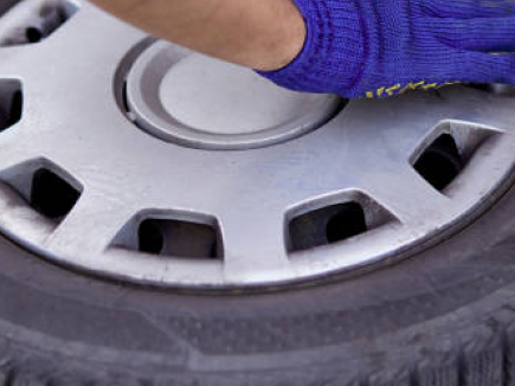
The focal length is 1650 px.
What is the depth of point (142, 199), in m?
1.118
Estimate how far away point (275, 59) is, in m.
1.080
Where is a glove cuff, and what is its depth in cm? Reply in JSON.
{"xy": [323, 40], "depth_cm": 110.2}
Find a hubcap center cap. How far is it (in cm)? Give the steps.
Position in the image: (217, 103)
Opposite edges: (124, 87), (326, 122)
Size in the image = √((326 - 124)² + (122 - 87)²) = 205 px
Actual size ≈ 14.9 cm
Depth = focal length · actual size / size in the image = 1650 · 14.9 / 205 = 119.9 cm
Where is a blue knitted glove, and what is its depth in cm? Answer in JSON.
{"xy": [405, 32], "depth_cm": 116.0}
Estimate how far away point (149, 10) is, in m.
0.973
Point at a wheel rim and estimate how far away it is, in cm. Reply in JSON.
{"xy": [199, 166], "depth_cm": 114.6}
